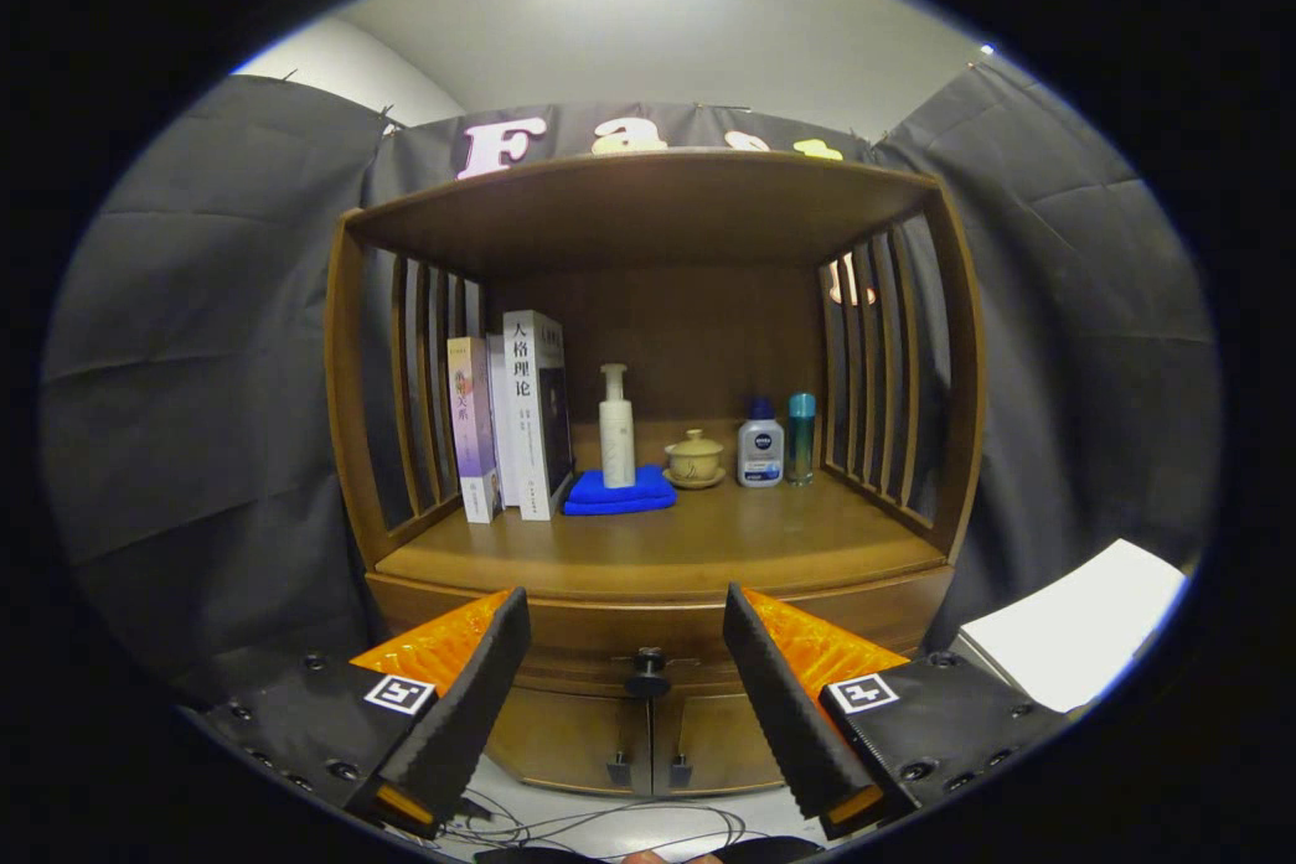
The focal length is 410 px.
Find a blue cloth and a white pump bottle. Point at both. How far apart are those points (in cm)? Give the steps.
Blue cloth: pixel (650, 496), depth ≈ 48.8 cm
White pump bottle: pixel (616, 434), depth ≈ 53.3 cm
Gap across the image ≈ 9.6 cm
Depth gap = 53.3 − 48.8 = 4.5 cm
Straight-line distance = √(gap across the image² + depth gap²) = √(9.6² + 4.5²) = 10.6 cm
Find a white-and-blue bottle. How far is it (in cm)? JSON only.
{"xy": [759, 440], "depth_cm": 53.5}
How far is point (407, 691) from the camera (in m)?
0.061
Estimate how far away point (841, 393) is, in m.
0.565
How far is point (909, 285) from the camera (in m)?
0.330
